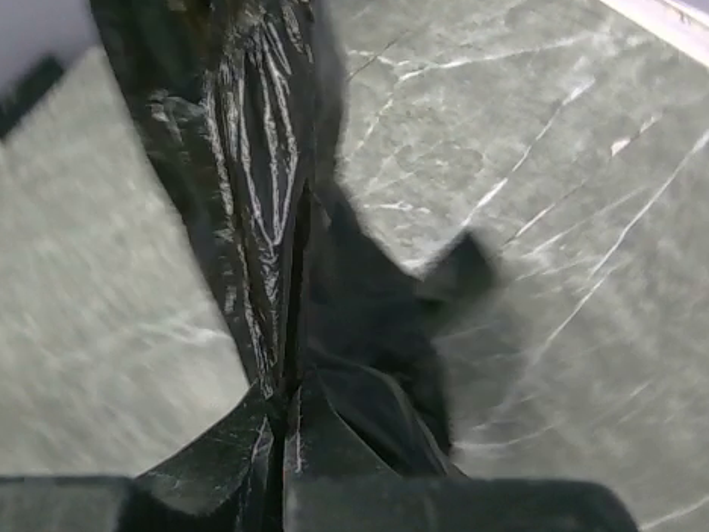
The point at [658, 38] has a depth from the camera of 50 centimetres.
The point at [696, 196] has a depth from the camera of 45 centimetres.
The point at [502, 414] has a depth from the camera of 42 centimetres.
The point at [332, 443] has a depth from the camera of 9 centimetres.
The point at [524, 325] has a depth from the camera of 44 centimetres.
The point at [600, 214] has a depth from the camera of 46 centimetres.
